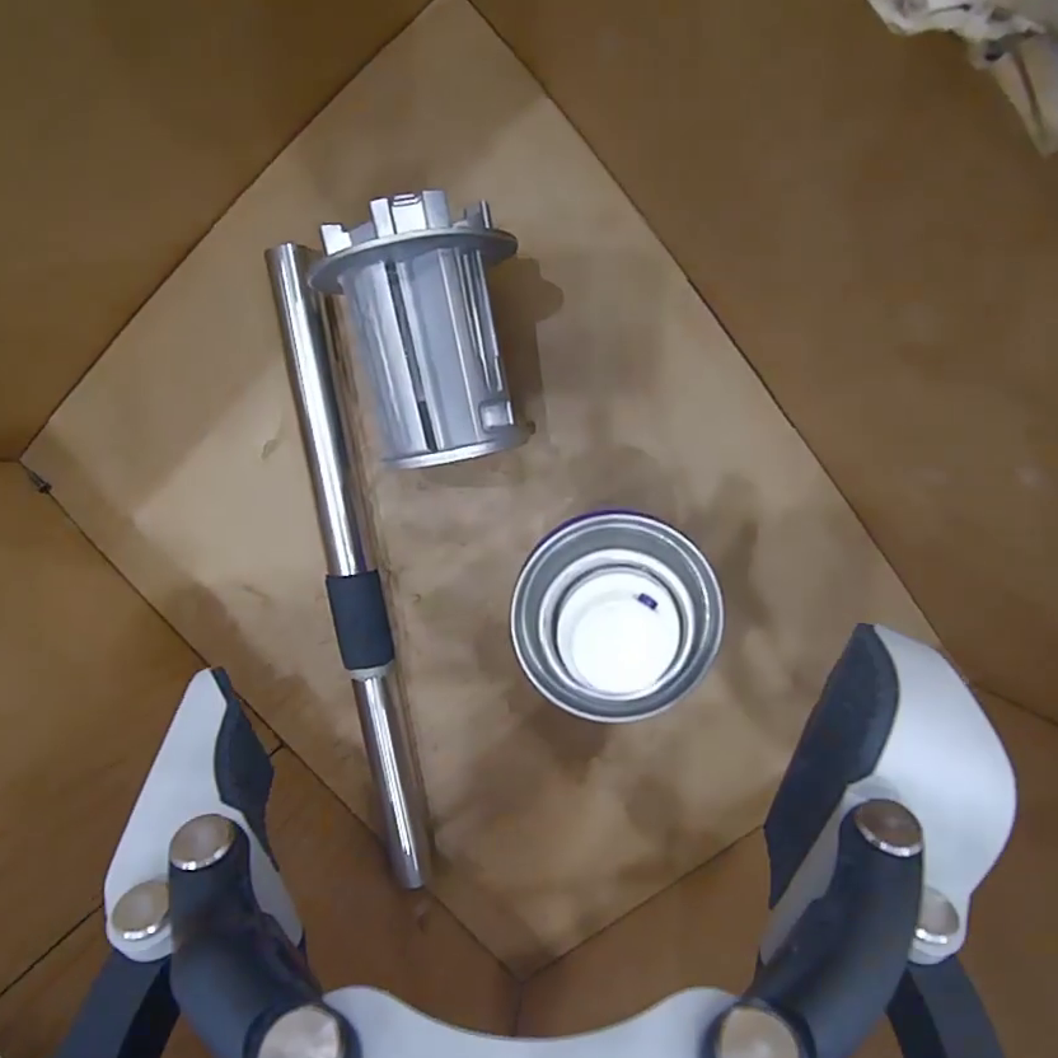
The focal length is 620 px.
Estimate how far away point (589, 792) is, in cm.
24.2
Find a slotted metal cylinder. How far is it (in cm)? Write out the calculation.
Location: (410, 279)
Opposite edges: (401, 195), (446, 461)
Span in the image = √((446 - 401)² + (461 - 195)²) = 270 px
True span ≈ 6.7 cm
Distance from the camera = focal length · true span / span in the image = 620 · 6.7 / 270 = 15.4 cm
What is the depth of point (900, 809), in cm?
7.3
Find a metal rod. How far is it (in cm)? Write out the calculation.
Location: (359, 600)
Opposite edges: (283, 245), (415, 886)
Span in the image = √((415 - 283)² + (886 - 245)²) = 654 px
True span ≈ 22.8 cm
Distance from the camera = focal length · true span / span in the image = 620 · 22.8 / 654 = 21.6 cm
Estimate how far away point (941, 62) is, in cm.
7.0
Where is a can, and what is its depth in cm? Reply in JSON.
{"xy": [619, 605], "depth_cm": 11.7}
